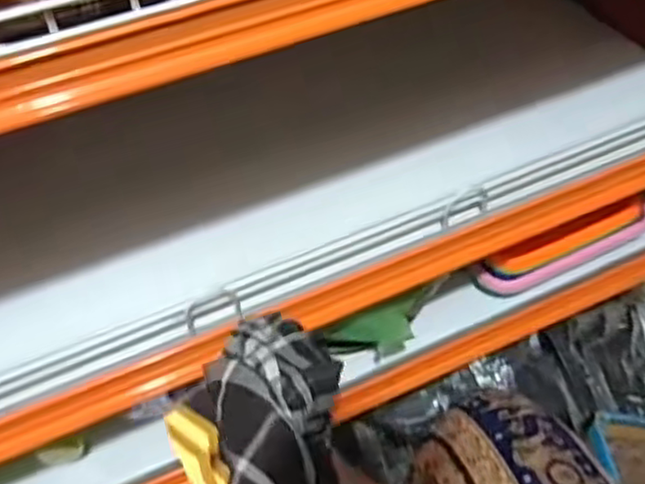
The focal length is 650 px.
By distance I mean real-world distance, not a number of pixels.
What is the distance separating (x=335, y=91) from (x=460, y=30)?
0.183m

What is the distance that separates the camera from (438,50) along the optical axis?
837 millimetres

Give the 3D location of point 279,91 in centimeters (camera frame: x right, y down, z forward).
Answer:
(-6.1, -21.1, 87.3)

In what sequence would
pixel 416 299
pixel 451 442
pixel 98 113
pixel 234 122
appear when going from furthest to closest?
pixel 234 122 → pixel 98 113 → pixel 416 299 → pixel 451 442

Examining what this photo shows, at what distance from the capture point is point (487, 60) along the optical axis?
0.823 m

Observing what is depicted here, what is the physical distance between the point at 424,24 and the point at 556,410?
1.766 ft

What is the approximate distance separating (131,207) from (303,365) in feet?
1.587

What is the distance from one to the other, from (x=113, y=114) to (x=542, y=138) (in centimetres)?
54.6

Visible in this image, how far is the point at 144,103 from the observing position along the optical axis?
0.821 meters

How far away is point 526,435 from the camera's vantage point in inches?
22.90

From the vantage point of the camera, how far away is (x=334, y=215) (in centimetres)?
92.3

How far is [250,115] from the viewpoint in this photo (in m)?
0.874

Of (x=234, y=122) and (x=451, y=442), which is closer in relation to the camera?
(x=451, y=442)

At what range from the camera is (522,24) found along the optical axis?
0.786 m

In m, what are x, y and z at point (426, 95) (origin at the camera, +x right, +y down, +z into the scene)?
(0.137, -0.202, 0.866)

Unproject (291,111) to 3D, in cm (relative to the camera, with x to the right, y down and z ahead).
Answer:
(-4.4, -18.5, 88.1)

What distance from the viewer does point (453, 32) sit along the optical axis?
32.30 inches

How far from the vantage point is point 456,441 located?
1.982 feet

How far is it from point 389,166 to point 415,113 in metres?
0.080

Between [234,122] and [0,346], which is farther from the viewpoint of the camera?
[234,122]

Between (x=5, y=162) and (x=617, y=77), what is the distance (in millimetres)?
718

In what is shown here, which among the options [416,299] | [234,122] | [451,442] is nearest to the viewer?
[451,442]
